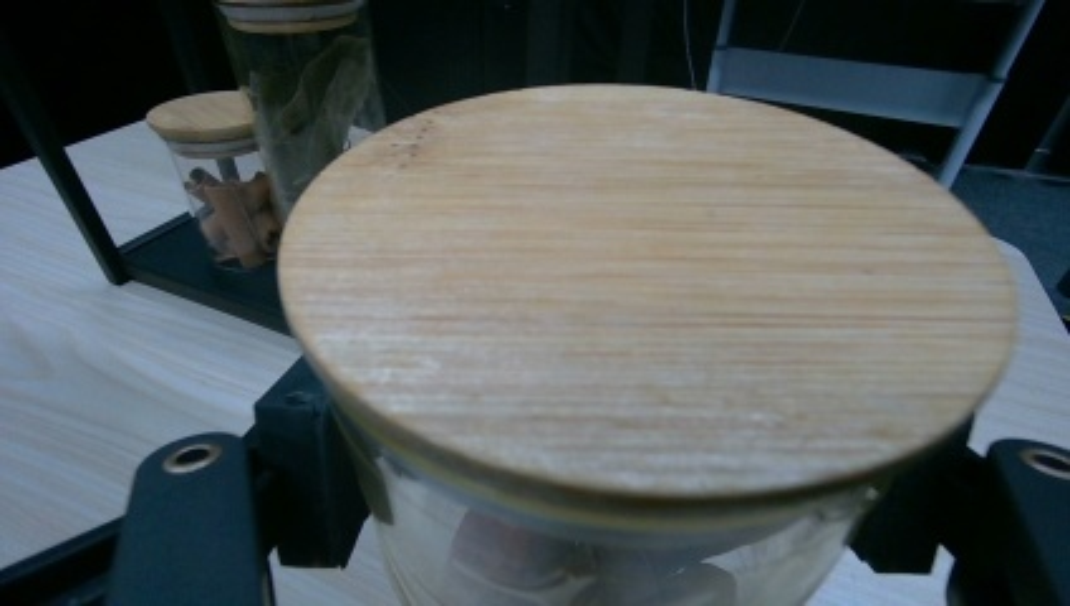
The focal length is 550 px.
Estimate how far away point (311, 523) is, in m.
0.078
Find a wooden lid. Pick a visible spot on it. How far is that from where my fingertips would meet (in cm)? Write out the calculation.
Where the fingertips would meet: pixel (577, 334), depth ≈ 11.2 cm
Wooden lid: pixel (647, 286), depth ≈ 6.2 cm
Forward = object depth − fingertip depth = 6.2 − 11.2 = -5.0 cm
Right of the fingertips ≈ 0.4 cm
Down from the fingertips ≈ -0.8 cm
Straight-line distance = √(forward² + right² + down²) = √((-5.0)² + 0.4² + (-0.8)²) = 5.1 cm
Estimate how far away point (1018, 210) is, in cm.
170.4
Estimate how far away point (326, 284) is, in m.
0.061
